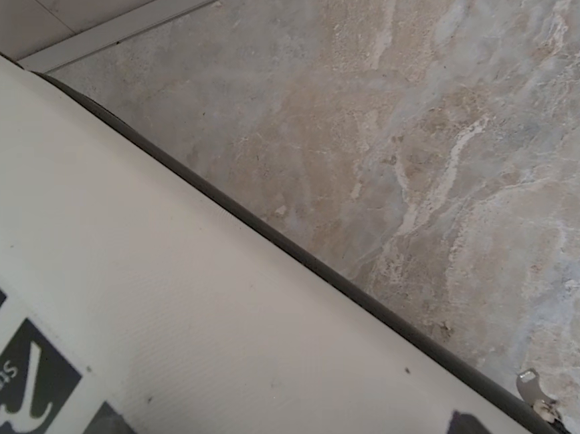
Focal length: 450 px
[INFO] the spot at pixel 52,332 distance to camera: 10.6 cm.
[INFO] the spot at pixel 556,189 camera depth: 28.5 cm.
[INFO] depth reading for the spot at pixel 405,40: 31.2 cm.
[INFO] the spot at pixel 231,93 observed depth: 33.3 cm.
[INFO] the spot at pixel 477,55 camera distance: 30.2 cm.
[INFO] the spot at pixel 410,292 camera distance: 29.6 cm.
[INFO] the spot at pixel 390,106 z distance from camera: 30.9 cm.
